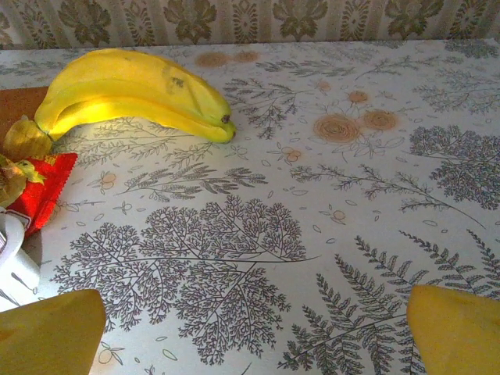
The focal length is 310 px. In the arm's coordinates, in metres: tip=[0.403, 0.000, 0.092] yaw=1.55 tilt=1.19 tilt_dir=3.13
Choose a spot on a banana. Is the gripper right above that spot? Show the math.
Banana: at (133, 98)
Going straight down, the gripper lands at: (261, 366)
Gap right in the picture ≈ -0.098 m
Gap up in the picture ≈ 0.187 m
Picture right, in the arm's axes = (cos(yaw), sin(yaw)) = (cos(1.55), sin(1.55)) = (0.021, 1.000)
Picture up, in the arm's axes = (-sin(yaw), cos(yaw)) = (-1.000, 0.021)
Move = gap right × picture right + gap up × picture up = -0.098 × (0.021, 1.000) + 0.187 × (-1.000, 0.021) = (-0.189, -0.094) m
New position = tip + move = (0.403, 0.000) + (-0.189, -0.094) = (0.214, -0.094) m
Length of the move = √((-0.189)² + (-0.094)²) = 0.211 m
Lined up (within 0.02 m)? 0.211 ≥ 0.02, so no
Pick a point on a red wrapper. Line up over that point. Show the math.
Red wrapper: at (39, 191)
Going straight down, the gripper lands at: (261, 366)
Gap right in the picture ≈ -0.145 m
Gap up in the picture ≈ 0.100 m
Picture right, in the arm's axes = (cos(yaw), sin(yaw)) = (cos(1.55), sin(1.55)) = (0.021, 1.000)
Picture up, in the arm's axes = (-sin(yaw), cos(yaw)) = (-1.000, 0.021)
Move = gap right × picture right + gap up × picture up = -0.145 × (0.021, 1.000) + 0.100 × (-1.000, 0.021) = (-0.103, -0.143) m
New position = tip + move = (0.403, 0.000) + (-0.103, -0.143) = (0.300, -0.143) m
Length of the move = √((-0.103)² + (-0.143)²) = 0.176 m
Lined up to begin with (within 0.02 m)? 0.176 ≥ 0.02, so no
